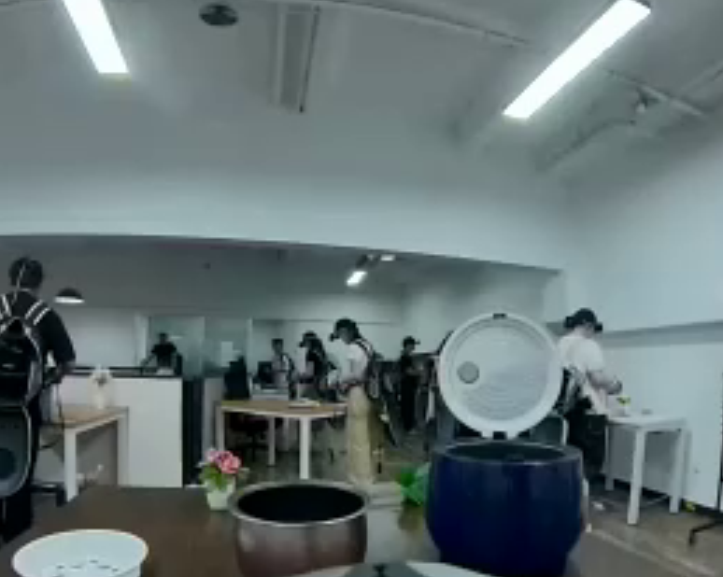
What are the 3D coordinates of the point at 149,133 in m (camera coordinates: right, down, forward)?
(-1.796, -1.370, 3.403)

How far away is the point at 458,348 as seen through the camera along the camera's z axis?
907mm

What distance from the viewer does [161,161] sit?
3.397m

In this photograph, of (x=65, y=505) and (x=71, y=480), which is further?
(x=71, y=480)

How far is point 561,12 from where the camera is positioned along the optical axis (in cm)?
244.9

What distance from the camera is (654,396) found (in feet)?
9.724

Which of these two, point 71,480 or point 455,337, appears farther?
point 71,480

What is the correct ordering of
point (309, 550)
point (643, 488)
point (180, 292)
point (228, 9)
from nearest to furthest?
point (309, 550), point (228, 9), point (643, 488), point (180, 292)

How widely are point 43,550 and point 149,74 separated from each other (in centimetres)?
384.9

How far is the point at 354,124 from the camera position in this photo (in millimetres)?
3788

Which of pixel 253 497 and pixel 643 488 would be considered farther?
pixel 643 488

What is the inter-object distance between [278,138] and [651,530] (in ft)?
13.761

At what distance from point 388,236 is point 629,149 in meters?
2.269

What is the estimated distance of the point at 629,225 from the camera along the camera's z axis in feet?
10.852

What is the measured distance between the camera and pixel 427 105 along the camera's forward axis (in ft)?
12.060

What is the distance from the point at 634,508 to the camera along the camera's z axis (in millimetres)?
2396

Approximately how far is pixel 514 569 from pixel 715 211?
10.394 feet

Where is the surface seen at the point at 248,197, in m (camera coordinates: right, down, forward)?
(-0.942, -0.773, 3.500)

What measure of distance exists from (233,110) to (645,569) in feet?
13.126

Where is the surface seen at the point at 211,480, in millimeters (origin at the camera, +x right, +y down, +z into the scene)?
(-355, 440, 893)

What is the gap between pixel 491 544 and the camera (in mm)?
566

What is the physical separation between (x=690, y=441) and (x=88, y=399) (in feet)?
14.906

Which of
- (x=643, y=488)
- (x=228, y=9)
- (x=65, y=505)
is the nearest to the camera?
(x=65, y=505)
